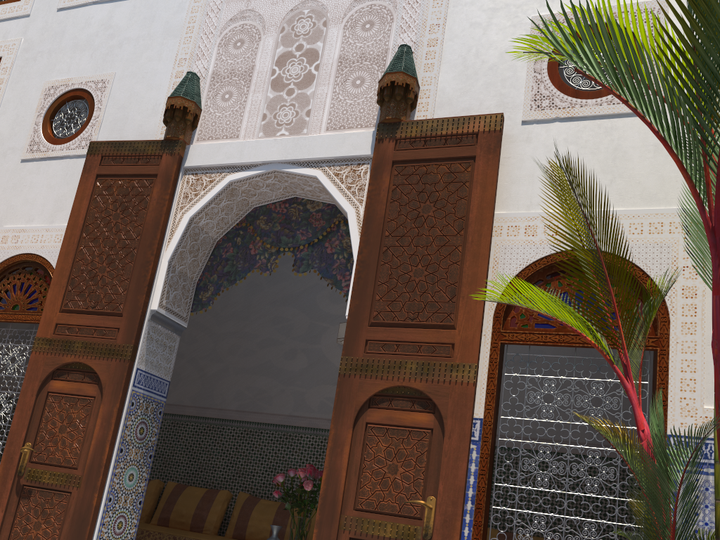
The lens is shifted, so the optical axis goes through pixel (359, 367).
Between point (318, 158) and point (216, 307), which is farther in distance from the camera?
point (216, 307)

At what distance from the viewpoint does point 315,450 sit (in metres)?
5.09

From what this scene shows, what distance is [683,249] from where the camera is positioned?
91.8 inches

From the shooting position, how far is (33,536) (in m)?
2.84

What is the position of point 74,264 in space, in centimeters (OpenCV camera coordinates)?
(-148, -53, 319)

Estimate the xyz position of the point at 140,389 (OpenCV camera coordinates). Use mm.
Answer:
(-1084, 108, 3038)

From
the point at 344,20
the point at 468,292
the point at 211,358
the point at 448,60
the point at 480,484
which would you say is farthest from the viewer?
the point at 211,358

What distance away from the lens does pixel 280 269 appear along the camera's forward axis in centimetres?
569

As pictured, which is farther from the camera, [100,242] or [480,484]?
[100,242]

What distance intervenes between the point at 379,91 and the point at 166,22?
1617 mm

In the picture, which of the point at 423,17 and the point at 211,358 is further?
the point at 211,358

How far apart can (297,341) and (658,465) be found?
13.5ft

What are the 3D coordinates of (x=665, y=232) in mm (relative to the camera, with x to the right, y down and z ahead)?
(1176, -519, 2371)

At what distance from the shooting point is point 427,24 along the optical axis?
3002 mm

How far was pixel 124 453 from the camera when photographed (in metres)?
2.95

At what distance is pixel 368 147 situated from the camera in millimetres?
2902

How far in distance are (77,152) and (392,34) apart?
1905 millimetres

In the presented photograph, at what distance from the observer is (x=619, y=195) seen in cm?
248

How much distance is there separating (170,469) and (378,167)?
3697 millimetres

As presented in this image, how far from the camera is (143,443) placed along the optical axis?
3.08 meters

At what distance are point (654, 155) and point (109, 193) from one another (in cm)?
263

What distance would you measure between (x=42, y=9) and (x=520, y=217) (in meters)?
3.57

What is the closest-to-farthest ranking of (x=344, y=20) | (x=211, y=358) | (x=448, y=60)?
(x=448, y=60)
(x=344, y=20)
(x=211, y=358)
